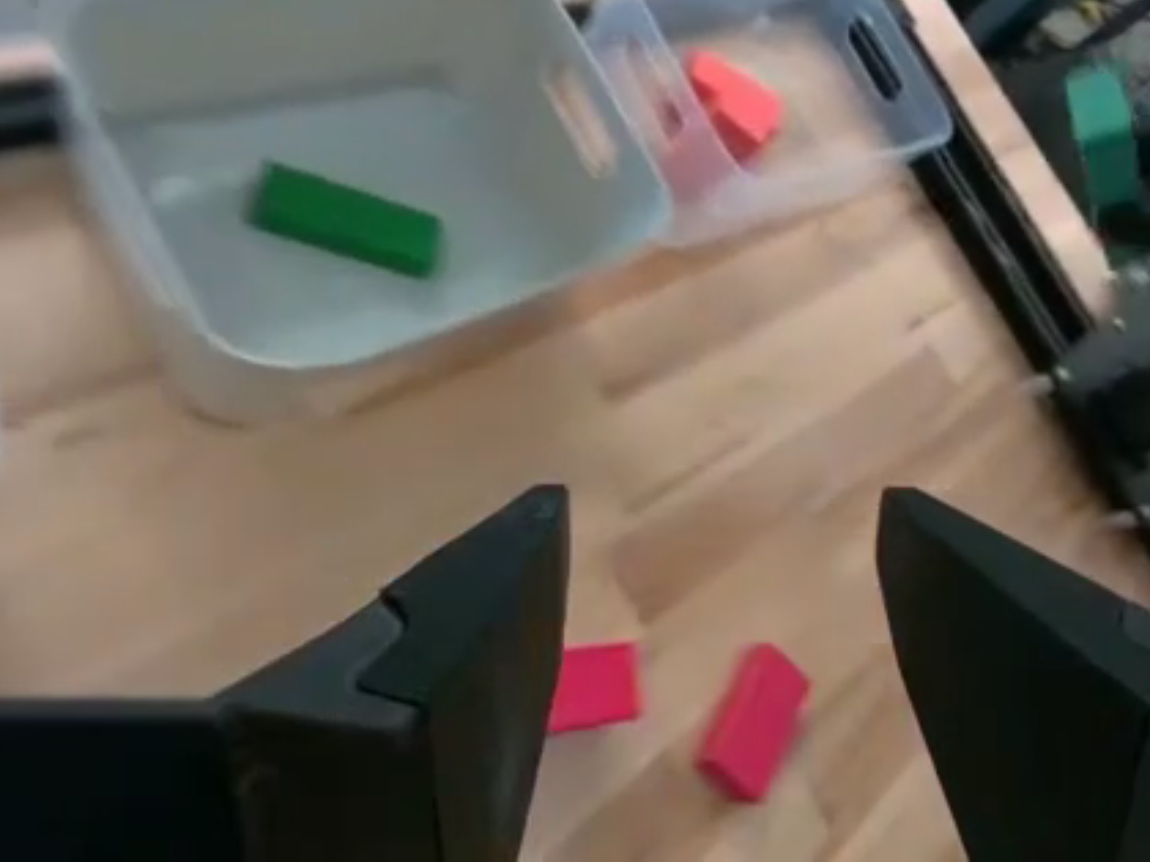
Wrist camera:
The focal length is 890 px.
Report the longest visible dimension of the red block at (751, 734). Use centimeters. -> 6.3 cm
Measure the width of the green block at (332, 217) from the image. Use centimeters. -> 2.9 cm
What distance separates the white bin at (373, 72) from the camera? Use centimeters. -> 39.4 cm
